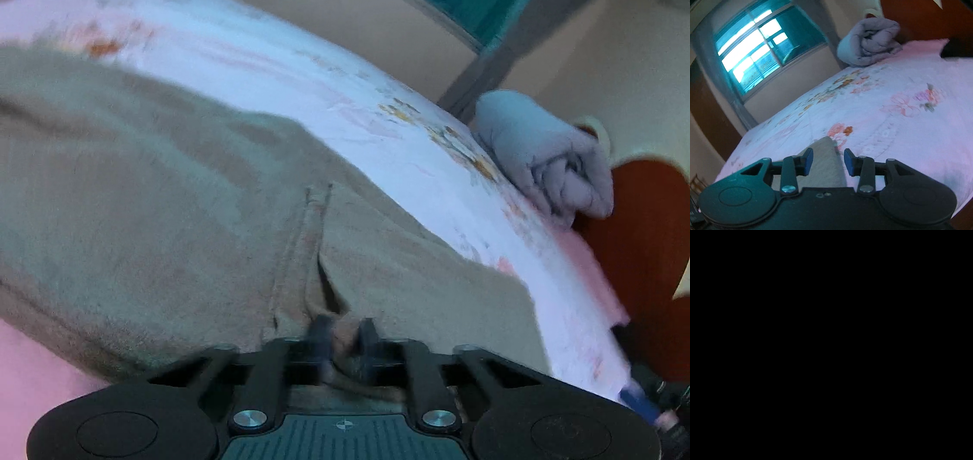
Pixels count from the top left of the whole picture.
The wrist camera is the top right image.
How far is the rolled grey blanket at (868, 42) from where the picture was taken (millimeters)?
771 millimeters
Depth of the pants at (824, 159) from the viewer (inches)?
11.4 inches
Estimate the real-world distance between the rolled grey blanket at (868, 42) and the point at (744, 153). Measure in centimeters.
117.3 centimeters
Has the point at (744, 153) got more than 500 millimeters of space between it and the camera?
yes
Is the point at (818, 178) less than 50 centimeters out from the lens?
yes
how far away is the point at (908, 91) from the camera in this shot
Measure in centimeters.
33.4 centimeters
